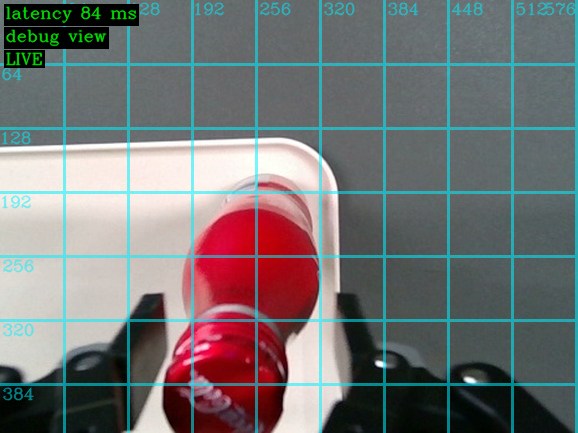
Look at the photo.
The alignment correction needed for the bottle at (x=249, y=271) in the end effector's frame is 0.2 cm to the right and 1.4 cm up.
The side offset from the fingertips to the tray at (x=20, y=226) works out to 14.9 cm to the left.
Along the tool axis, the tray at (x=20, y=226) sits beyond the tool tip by 14.0 cm.
